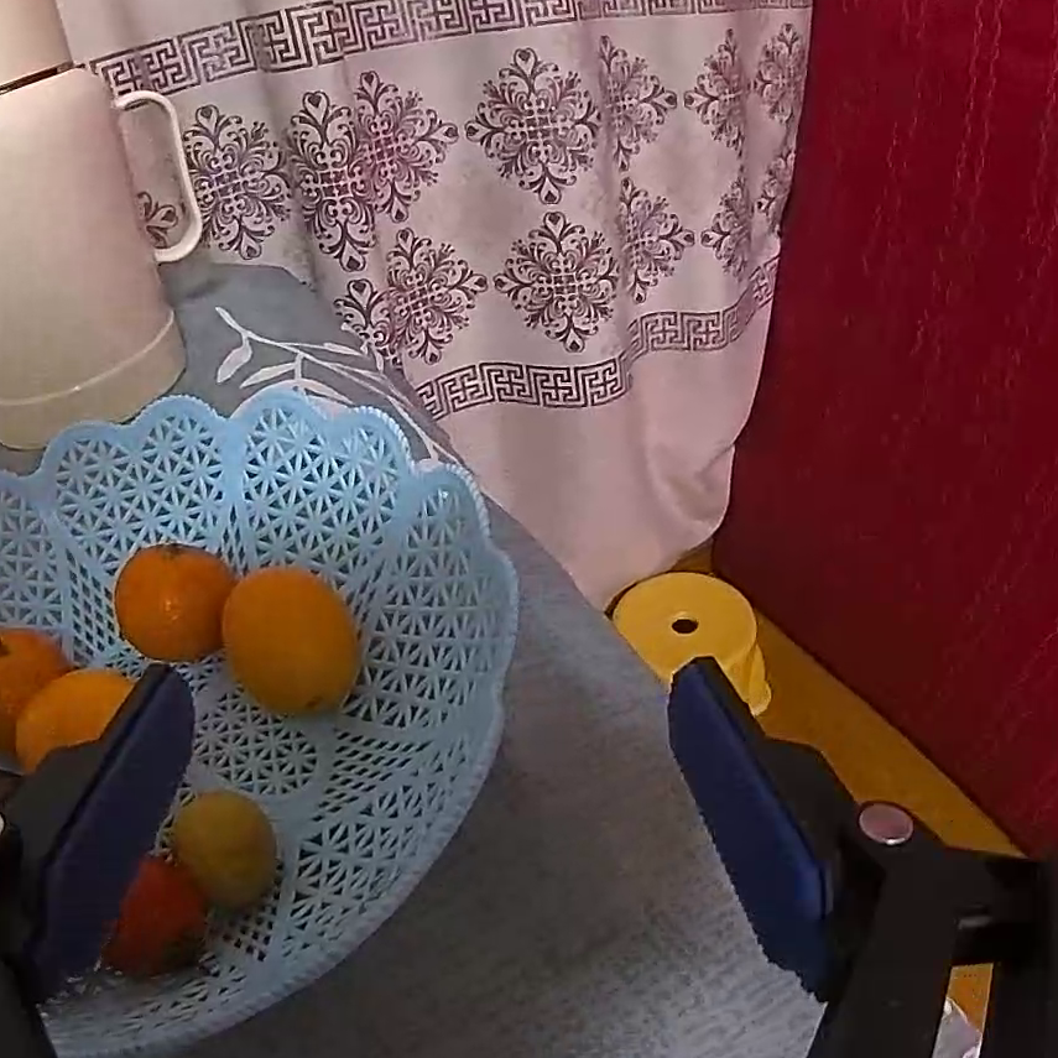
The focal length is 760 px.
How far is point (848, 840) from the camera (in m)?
0.07
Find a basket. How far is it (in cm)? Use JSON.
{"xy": [365, 795], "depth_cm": 17.7}
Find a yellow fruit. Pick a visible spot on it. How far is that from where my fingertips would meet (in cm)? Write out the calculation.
Where the fingertips would meet: at (436, 677), depth: about 12.9 cm
Yellow fruit: at (290, 632), depth: about 19.7 cm
Forward = object depth - fingertip depth = 19.7 - 12.9 = 6.8 cm
Right of the fingertips: about -3.8 cm
Down from the fingertips: about 0.7 cm
Straight-line distance = sqrt(forward^2 + right^2 + down^2) = sqrt(6.8^2 + (-3.8)^2 + 0.7^2) = 7.8 cm
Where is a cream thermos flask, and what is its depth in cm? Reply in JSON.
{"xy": [15, 163], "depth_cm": 29.7}
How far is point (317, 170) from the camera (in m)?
0.56
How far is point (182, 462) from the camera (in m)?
0.26
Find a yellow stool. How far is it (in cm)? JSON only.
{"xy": [675, 621], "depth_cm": 98.5}
